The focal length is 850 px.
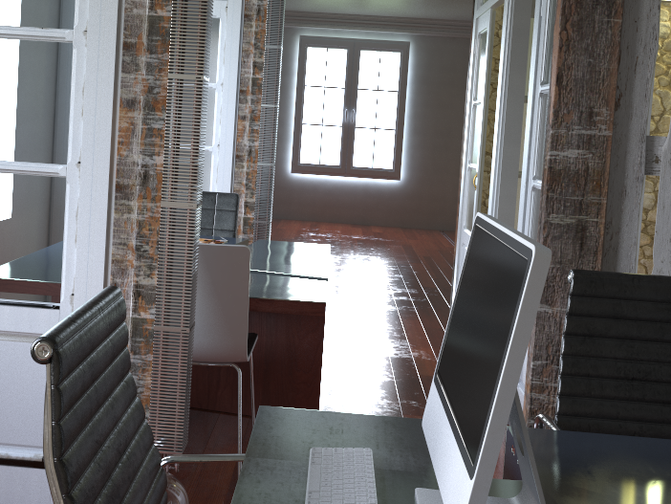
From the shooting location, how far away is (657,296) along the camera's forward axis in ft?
7.49

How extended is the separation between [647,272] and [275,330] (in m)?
3.36

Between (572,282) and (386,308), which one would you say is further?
(386,308)

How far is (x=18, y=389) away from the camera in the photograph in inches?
109

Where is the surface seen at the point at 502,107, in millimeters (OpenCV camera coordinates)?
(936, -812, 4755)

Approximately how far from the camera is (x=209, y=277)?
3.06 metres

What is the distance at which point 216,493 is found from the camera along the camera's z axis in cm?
316

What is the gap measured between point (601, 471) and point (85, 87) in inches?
72.4

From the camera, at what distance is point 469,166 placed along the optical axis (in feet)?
19.0

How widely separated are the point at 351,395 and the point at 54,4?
2.58 m

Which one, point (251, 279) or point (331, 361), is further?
point (331, 361)

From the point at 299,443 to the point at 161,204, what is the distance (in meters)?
1.16

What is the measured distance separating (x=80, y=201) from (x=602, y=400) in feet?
5.38

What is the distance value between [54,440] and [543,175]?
5.81ft

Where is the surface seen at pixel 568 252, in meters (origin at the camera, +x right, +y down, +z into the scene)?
(0.69, 0.00, 2.57)

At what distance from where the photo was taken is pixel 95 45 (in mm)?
2586

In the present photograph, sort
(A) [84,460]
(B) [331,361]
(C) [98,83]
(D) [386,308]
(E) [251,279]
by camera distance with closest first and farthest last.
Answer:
(A) [84,460], (C) [98,83], (E) [251,279], (B) [331,361], (D) [386,308]

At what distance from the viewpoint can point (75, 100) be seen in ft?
8.60

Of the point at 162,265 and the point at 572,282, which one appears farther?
the point at 162,265

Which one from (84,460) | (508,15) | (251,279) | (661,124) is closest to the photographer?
(84,460)

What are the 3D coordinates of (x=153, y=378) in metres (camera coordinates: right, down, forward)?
(-0.58, 0.40, 2.70)

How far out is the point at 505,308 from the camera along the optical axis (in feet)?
3.97

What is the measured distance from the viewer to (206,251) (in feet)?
9.90
